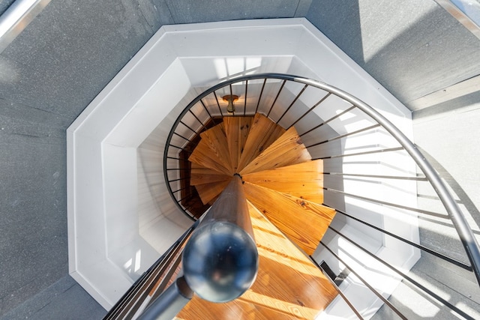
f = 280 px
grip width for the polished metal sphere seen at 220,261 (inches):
4.1
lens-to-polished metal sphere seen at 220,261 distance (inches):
13.9
